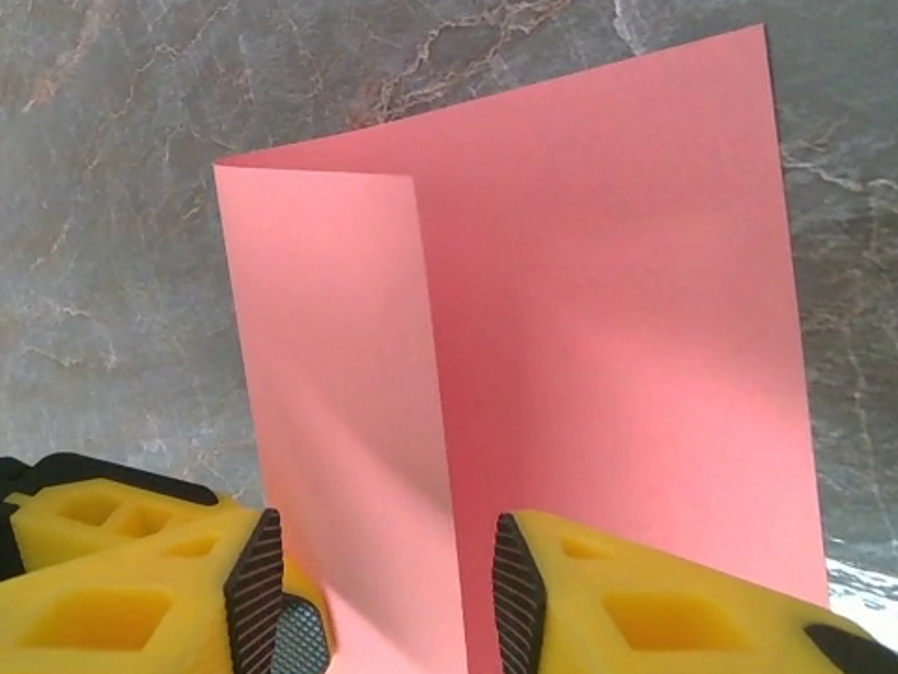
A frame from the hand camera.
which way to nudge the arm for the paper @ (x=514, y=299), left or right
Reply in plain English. Right, as far as I can tell.
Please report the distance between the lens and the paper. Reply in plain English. 0.131m, roughly.
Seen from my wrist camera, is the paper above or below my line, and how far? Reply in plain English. Roughly 0.010m up.
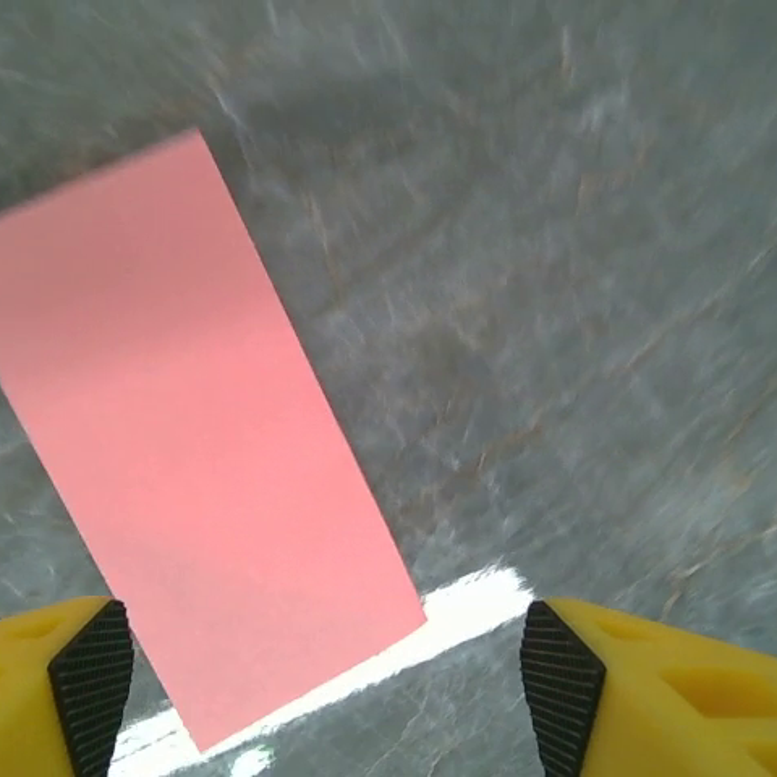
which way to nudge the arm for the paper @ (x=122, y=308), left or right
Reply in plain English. Left, as far as I can tell.
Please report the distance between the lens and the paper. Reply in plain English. 0.219m, roughly.
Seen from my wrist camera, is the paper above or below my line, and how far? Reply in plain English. Roughly 0.002m up.
